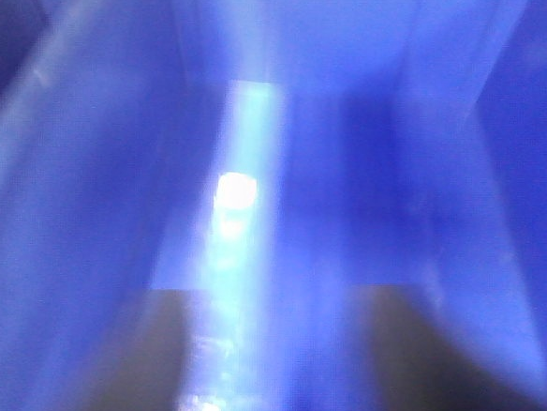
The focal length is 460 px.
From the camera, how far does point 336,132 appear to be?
1.526 feet

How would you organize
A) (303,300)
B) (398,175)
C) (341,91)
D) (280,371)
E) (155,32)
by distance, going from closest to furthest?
(280,371)
(303,300)
(155,32)
(398,175)
(341,91)

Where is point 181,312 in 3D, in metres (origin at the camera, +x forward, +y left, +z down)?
(0.106, 0.021, 0.024)

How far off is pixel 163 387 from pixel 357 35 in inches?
16.12

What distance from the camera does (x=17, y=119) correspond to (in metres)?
0.23

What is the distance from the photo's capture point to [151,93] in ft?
1.26

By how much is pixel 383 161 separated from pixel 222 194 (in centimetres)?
15.7

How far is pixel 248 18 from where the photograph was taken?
42.7cm

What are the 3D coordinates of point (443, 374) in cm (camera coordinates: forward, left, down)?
(7.9, -2.9, 2.8)

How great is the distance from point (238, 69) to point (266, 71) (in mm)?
29

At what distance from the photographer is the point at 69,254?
0.27 meters

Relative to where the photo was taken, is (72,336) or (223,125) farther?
(223,125)

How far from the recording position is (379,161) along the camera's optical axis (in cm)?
44.3

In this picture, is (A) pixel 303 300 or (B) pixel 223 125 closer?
(A) pixel 303 300

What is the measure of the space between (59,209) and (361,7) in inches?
12.12

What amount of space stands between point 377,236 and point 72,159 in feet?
0.80

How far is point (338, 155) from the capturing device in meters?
0.45

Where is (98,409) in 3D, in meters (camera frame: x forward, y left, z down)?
(0.075, 0.028, 0.032)

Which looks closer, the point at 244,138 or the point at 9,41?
the point at 9,41

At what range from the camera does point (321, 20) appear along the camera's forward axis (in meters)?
0.42

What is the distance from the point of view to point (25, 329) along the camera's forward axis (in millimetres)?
232

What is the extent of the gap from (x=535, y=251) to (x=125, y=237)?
0.30 m

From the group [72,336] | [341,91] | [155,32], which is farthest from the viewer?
[341,91]
